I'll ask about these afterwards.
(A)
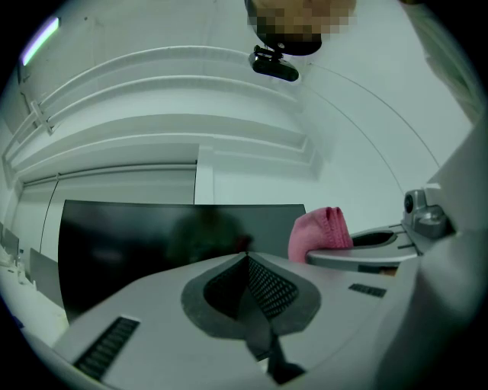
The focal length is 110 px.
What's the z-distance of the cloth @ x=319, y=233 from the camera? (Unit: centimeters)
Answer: 10.5 cm.
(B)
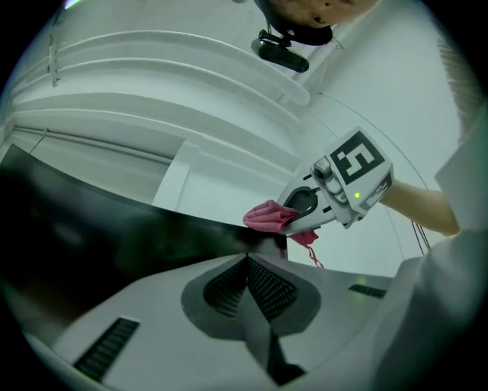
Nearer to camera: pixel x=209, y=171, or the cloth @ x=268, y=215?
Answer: The cloth @ x=268, y=215 is nearer the lens.
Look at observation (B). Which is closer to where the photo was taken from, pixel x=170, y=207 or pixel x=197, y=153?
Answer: pixel x=170, y=207
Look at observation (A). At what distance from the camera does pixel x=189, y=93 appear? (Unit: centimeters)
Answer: It's roughly 79.2 cm from the lens.
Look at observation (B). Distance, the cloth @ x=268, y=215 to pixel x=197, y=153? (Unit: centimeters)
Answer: Looks like 60.1 cm.
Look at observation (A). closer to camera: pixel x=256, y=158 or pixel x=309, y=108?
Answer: Pixel x=256, y=158 is nearer the lens.
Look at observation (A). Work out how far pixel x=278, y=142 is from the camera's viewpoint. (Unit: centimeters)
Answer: Depth: 100.2 cm.
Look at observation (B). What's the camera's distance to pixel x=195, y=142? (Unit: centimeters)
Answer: 63.4 cm or so.
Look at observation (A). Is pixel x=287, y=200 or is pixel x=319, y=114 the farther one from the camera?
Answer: Pixel x=319, y=114, it's more distant.
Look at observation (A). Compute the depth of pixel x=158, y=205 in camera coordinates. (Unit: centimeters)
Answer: 18.0 cm or so.
